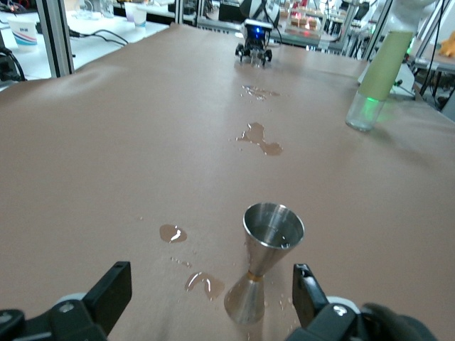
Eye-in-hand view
Which direction and how far sideways to align the fingertips with the metal jigger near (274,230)? (in centimetres) Reply in plain English.
Compared with the fingertips, the metal jigger sits off to the side by 4.6 centimetres to the right.
How far in front of the tool tip does the metal jigger sit along the gripper's axis, ignoring sideways offset? (in centimetres) Reply in plain English.
Along the tool axis, the metal jigger sits beyond the tool tip by 6.2 centimetres.
According to the camera on the gripper, do we move up or down to point at the metal jigger? Reply in plain English.
Seen from the hand camera, aiming at the metal jigger calls for a shift up.
